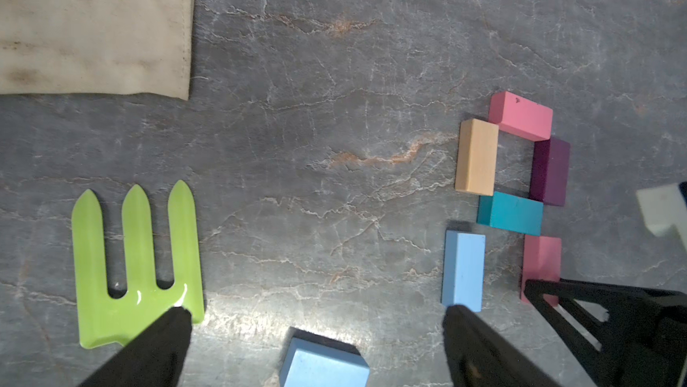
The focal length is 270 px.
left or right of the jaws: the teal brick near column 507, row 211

right

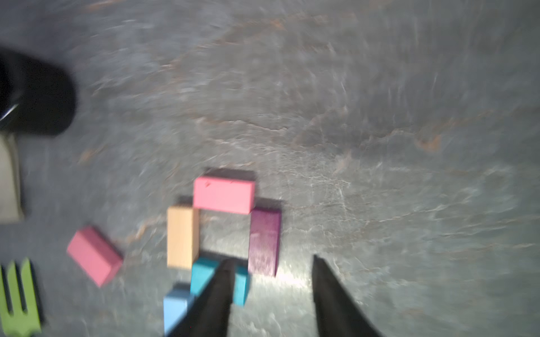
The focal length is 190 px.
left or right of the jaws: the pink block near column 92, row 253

left

